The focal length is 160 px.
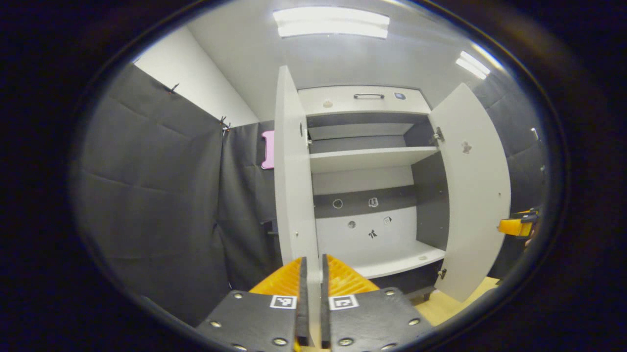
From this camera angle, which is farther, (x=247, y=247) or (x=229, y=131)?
(x=229, y=131)

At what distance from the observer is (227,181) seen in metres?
0.90

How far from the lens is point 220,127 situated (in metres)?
1.10

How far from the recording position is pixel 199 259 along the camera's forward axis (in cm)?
69.3

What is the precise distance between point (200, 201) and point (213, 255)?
16.76 inches

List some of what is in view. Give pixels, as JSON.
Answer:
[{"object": "shoe cabinet", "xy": [362, 159]}, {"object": "dark handle", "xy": [368, 95]}]

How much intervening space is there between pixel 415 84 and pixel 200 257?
206.0 cm

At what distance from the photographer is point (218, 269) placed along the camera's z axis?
2.331ft

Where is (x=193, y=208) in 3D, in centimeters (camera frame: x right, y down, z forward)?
(-82.5, 24.2, 83.3)

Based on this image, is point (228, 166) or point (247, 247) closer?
point (247, 247)

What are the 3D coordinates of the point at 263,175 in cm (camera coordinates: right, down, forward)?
(-29.4, -1.3, 89.4)

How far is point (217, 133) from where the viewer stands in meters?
1.07

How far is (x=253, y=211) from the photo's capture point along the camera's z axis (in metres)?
0.84

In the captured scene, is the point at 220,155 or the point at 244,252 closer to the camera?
the point at 244,252

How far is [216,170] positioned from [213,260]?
70.6 centimetres

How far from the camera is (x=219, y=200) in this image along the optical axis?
0.88 m

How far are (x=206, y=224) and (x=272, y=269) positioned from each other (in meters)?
0.53

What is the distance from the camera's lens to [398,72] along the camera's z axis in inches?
31.56
